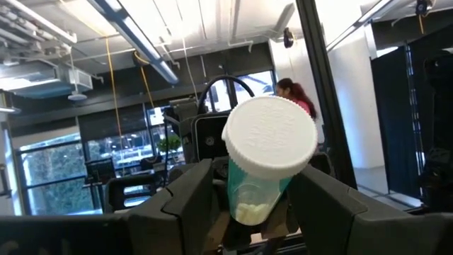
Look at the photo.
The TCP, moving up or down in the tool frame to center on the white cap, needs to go three centimetres up.
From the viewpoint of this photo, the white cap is six centimetres away.
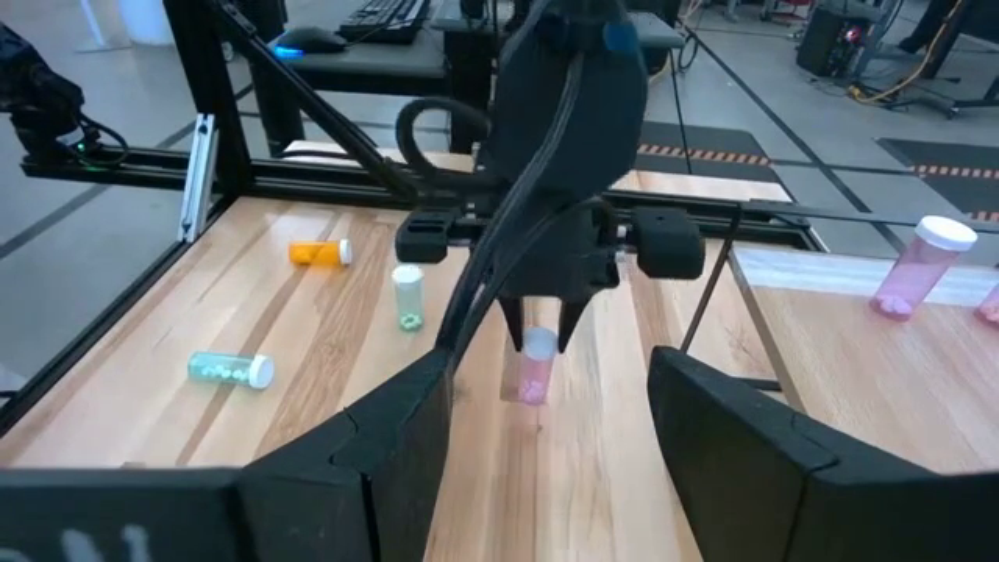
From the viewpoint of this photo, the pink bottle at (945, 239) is twenty-seven centimetres away.
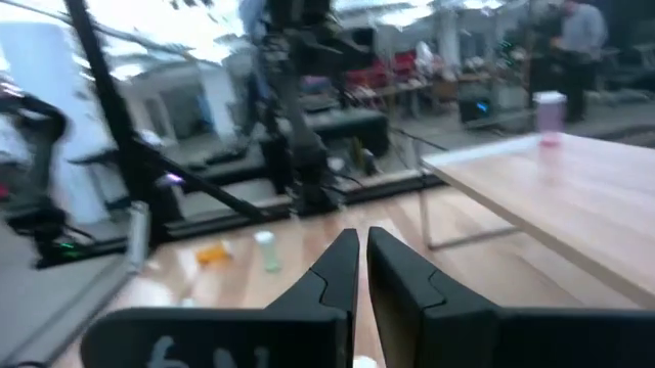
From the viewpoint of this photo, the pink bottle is forty centimetres away.
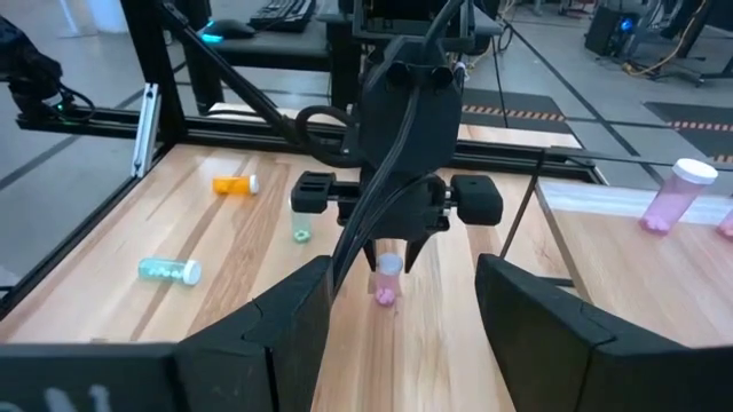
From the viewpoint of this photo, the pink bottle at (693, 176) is twenty-eight centimetres away.
